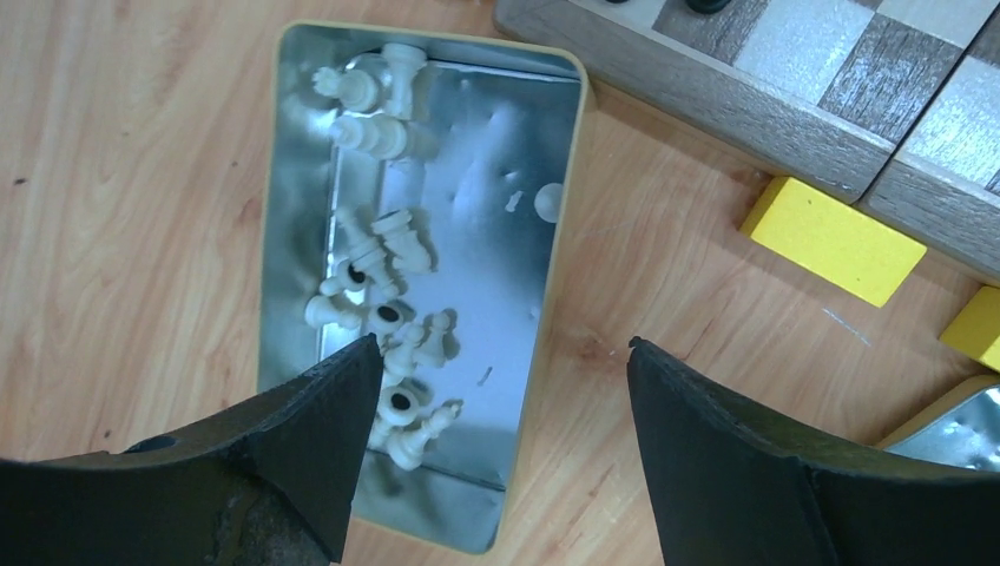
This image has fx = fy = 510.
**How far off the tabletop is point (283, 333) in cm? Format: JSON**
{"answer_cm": 3.4}

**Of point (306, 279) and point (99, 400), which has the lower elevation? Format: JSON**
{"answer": "point (99, 400)"}

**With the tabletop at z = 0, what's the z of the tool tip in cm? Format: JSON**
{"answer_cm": 7.9}

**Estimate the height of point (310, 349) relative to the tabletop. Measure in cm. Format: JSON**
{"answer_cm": 1.7}

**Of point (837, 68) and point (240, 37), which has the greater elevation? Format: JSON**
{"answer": "point (837, 68)"}

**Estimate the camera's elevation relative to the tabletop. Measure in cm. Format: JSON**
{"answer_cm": 21.8}

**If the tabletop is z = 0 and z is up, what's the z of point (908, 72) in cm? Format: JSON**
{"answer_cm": 2.6}

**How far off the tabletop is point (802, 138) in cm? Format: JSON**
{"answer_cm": 2.6}

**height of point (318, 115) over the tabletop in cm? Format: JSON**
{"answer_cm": 2.4}

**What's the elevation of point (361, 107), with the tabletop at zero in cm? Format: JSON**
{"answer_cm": 2.4}

